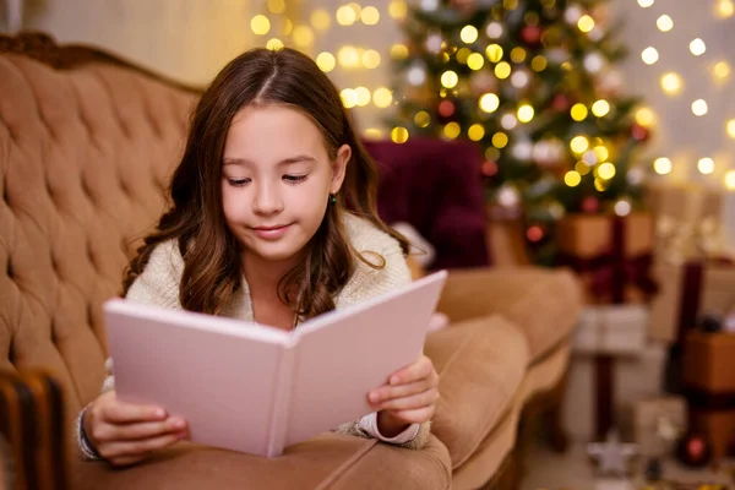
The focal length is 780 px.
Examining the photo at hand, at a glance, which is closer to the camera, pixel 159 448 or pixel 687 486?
pixel 159 448

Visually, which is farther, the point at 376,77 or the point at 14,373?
the point at 376,77

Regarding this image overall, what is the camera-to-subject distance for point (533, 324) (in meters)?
2.31

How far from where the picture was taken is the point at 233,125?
120cm

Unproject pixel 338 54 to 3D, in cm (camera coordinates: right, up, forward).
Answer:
(-17, 114, 470)

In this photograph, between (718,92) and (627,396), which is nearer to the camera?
(627,396)

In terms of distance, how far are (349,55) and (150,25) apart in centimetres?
173

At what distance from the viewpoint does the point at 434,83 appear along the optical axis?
379 centimetres

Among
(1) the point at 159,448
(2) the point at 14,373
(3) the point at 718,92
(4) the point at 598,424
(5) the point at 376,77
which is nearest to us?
(2) the point at 14,373

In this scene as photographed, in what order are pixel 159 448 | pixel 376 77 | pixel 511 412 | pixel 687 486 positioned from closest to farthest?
pixel 159 448 < pixel 511 412 < pixel 687 486 < pixel 376 77

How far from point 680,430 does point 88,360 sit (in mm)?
2154

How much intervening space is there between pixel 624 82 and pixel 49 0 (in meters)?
2.89

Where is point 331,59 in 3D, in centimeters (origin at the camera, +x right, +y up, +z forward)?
(-21, 110, 462)

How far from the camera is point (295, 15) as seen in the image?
469 cm

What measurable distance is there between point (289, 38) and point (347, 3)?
398mm

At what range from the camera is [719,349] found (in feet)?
8.96

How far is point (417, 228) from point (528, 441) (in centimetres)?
90

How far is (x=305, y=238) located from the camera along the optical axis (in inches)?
48.9

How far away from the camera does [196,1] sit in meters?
3.48

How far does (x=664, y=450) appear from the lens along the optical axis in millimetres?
2869

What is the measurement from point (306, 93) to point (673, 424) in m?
2.20

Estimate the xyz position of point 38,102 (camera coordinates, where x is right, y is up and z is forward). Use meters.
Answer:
(-0.72, 0.31, 1.72)

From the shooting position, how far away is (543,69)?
11.8ft
